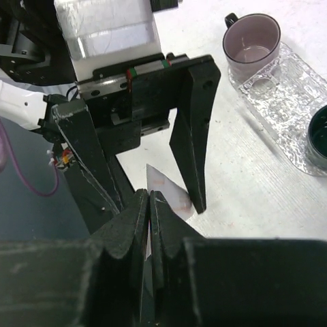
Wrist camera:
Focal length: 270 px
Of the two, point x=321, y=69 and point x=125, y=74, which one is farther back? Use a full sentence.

Of point x=321, y=69 and point x=125, y=74, the one with the larger depth is point x=321, y=69.

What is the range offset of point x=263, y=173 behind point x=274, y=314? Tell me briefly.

Depth-wise, point x=263, y=173 exceeds point x=274, y=314 by 439mm.

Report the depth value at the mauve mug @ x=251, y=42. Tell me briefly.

From the lens, the mauve mug @ x=251, y=42 is about 492mm away.

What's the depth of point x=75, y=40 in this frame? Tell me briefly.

Judging by eye, point x=75, y=40 is 113mm from the camera.

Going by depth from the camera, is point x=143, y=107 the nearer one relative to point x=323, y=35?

yes

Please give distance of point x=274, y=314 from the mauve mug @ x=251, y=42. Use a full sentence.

A string stretched from point x=274, y=314 to the mauve mug @ x=251, y=42 would measure 541mm.

